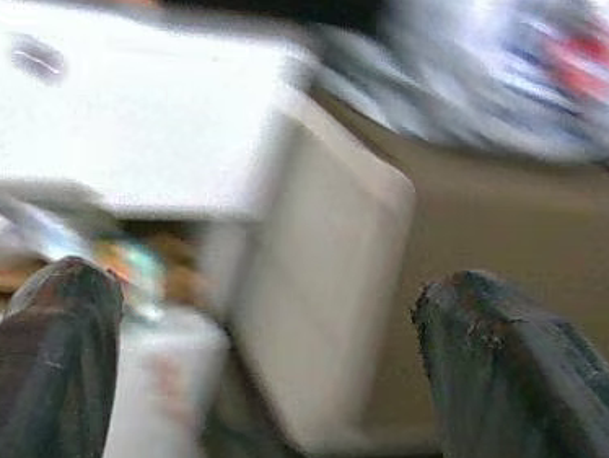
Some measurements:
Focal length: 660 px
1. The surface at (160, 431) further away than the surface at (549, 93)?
Yes.
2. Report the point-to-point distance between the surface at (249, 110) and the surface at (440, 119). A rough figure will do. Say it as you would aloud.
One hundred fifty-nine millimetres.
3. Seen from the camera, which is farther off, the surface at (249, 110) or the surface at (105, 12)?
The surface at (249, 110).
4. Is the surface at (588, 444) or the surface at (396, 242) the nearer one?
The surface at (588, 444).
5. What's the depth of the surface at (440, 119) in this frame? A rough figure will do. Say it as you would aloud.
Five hundred seventy-seven millimetres.
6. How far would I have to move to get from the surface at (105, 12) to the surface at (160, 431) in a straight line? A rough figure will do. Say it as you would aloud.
Four hundred sixty millimetres.
